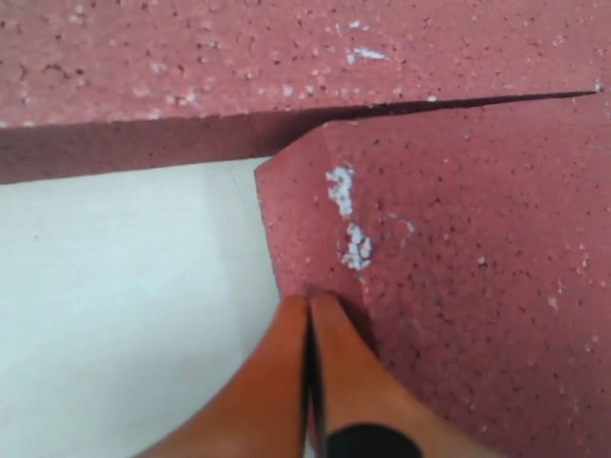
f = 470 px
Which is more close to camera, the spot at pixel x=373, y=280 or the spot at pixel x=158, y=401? the spot at pixel x=373, y=280
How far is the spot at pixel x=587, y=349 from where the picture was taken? approx. 5.6 inches
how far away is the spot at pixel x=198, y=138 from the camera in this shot approx. 4.9 inches
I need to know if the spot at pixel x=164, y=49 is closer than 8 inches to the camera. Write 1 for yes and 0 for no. 1
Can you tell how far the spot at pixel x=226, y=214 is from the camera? approx. 6.2 inches
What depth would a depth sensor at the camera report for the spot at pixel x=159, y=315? approx. 5.6 inches
